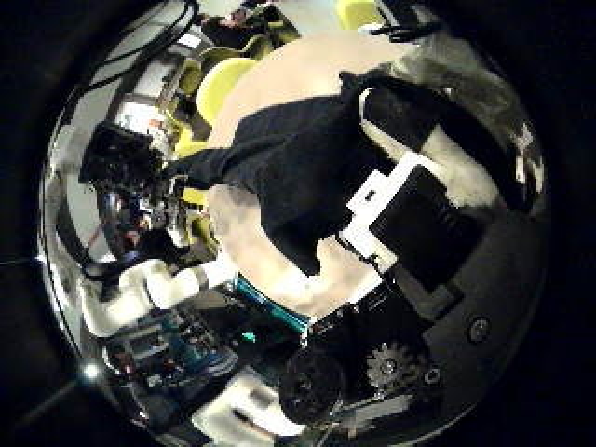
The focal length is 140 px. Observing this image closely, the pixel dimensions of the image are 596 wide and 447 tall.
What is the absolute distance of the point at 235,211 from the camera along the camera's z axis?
0.42 metres

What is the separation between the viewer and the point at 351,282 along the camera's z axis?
0.26m

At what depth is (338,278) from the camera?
275 millimetres

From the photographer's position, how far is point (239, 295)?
540 mm

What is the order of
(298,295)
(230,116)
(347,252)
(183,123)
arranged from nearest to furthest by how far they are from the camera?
(347,252)
(298,295)
(230,116)
(183,123)

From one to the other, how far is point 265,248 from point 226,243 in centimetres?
17.9

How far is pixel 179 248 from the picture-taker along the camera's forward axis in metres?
1.21

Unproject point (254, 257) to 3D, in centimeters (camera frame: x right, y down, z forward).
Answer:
(-11.3, 11.0, 39.0)

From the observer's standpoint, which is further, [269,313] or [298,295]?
[269,313]

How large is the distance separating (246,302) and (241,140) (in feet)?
2.00

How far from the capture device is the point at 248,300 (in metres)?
0.52

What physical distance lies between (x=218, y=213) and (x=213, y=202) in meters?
0.06

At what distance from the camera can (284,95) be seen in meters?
0.31

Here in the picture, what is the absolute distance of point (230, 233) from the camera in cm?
43.9

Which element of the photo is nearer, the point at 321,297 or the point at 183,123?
the point at 321,297

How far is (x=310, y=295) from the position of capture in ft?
1.01

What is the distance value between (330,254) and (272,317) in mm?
376

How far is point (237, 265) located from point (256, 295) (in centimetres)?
15.7

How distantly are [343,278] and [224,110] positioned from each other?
706mm

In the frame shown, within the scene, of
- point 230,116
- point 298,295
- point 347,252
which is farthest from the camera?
point 230,116

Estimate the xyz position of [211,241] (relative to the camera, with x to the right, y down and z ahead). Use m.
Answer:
(-1.069, 0.277, 1.660)

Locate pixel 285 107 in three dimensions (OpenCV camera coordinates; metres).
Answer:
(-0.019, -0.274, 0.284)

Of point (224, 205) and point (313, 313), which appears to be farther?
point (224, 205)
